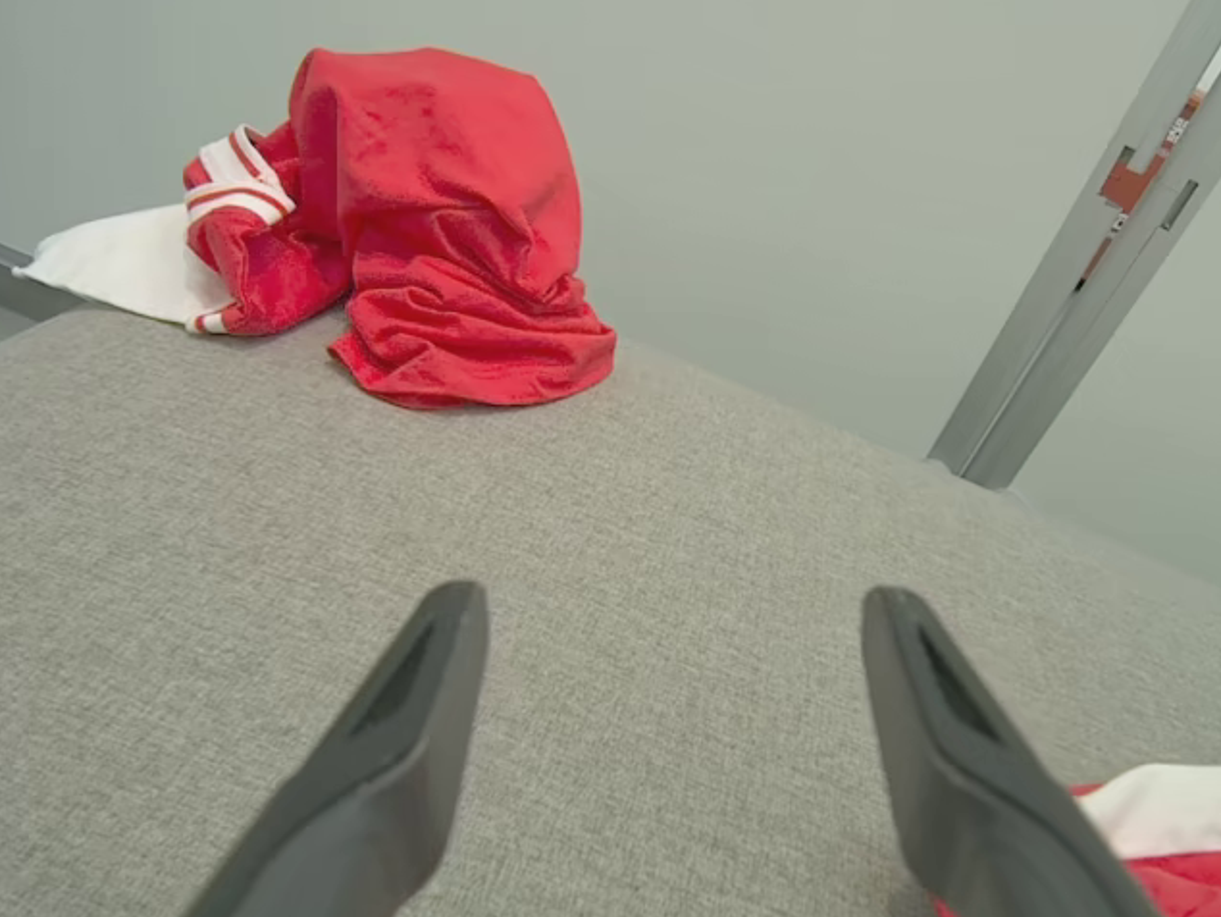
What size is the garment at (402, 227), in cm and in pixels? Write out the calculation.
True span ~ 15.3 cm
Edges: (187, 232), (579, 223)
Apparent span = sqrt((579 - 187)**2 + (232 - 223)**2) = 392 px
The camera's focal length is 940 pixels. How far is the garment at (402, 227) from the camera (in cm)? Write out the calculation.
Distance from the camera = focal length * true span / apparent span = 940 * 15.3 / 392 = 36.7 cm
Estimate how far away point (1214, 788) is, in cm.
27.7
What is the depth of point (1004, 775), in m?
0.078
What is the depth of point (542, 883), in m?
0.212
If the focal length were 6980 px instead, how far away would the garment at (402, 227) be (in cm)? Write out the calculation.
Distance from the camera = focal length * true span / apparent span = 6980 * 15.3 / 392 = 272.4 cm
